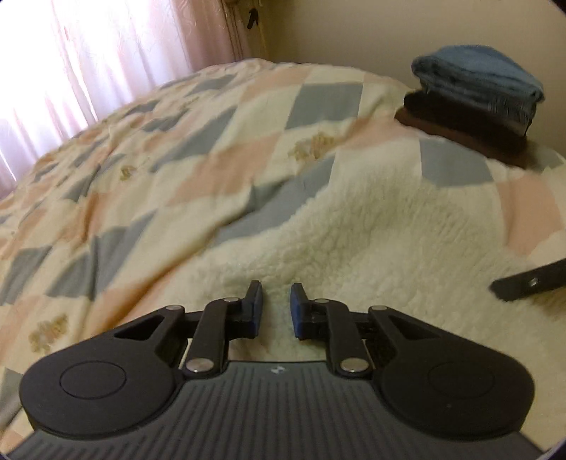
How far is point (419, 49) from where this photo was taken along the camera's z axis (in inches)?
41.29

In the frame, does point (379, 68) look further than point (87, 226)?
Yes

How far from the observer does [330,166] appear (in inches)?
13.71

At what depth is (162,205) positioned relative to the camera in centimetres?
35.6

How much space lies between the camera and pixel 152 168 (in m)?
0.45

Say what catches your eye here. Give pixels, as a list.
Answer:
- cream fleece garment (371, 241)

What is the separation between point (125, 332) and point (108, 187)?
18.57 inches

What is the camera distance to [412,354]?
5.8 cm

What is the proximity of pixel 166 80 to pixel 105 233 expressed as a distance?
1.53m

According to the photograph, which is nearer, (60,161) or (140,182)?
(140,182)

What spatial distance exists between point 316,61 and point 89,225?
1.87 metres

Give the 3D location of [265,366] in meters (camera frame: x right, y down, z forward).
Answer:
(-0.003, 0.036, 0.061)

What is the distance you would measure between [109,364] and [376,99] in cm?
56.9

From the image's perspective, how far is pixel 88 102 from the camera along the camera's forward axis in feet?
3.79

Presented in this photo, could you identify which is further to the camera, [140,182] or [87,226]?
[140,182]

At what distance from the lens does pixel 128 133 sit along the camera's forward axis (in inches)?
25.09

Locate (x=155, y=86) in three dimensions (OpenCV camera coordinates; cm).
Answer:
(-79.6, -89.5, 140.2)

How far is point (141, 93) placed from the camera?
1371mm
